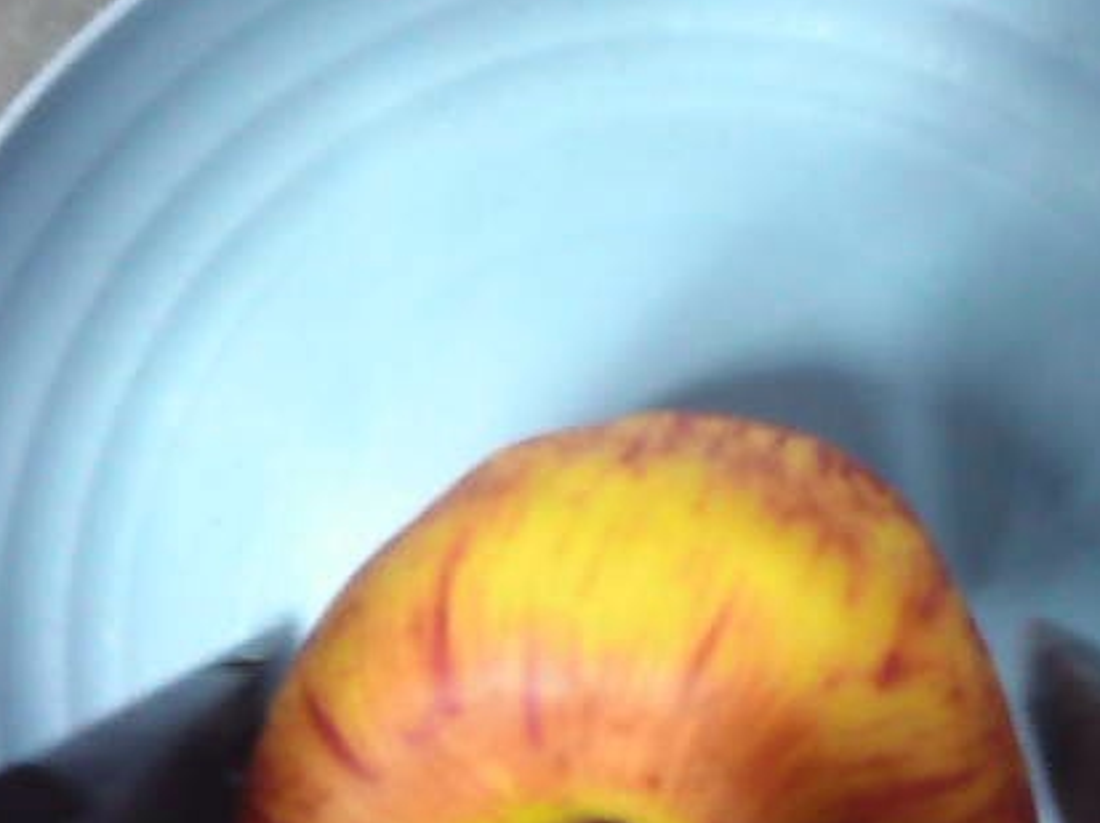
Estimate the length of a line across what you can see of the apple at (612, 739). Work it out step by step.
Real size ≈ 6.0 cm
Edge pixels: (262, 739), (1016, 739)
Apparent size = 1016 − 262 = 754 px
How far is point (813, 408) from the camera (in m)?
0.151
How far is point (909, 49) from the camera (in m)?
0.139
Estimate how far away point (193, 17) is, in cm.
14.2
